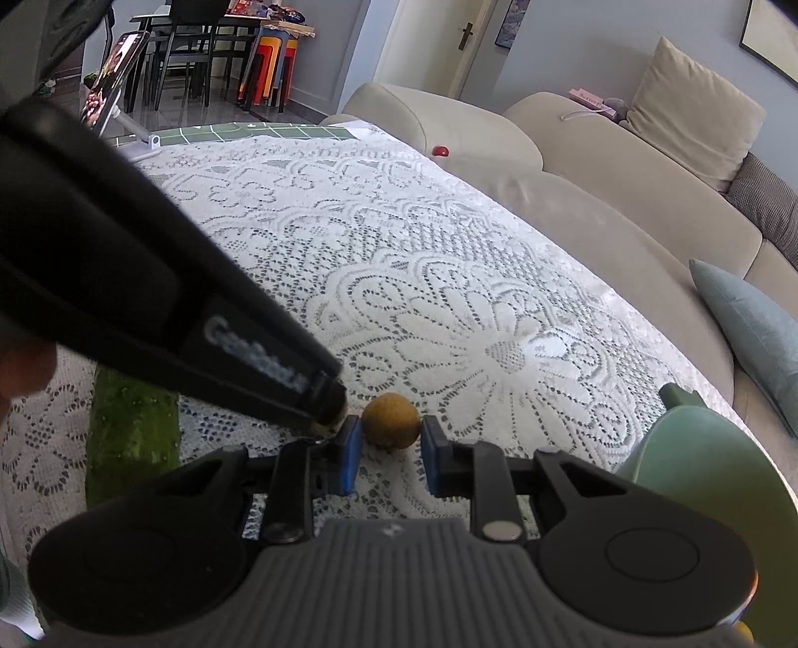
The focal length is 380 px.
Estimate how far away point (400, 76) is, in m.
2.155
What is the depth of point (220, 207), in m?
0.288
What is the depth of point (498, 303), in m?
0.302
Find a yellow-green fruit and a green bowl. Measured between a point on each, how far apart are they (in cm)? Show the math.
Yellow-green fruit: pixel (392, 421), depth ≈ 14.0 cm
Green bowl: pixel (694, 457), depth ≈ 13.8 cm
Offset in the image plane ≈ 15.7 cm
Depth offset = 14.0 - 13.8 = 0.2 cm
Straight-line distance = sqrt(offset in the image plane^2 + depth offset^2) = sqrt(15.7^2 + 0.2^2) = 15.7 cm
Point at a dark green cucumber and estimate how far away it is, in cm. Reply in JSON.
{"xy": [134, 430], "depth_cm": 10.2}
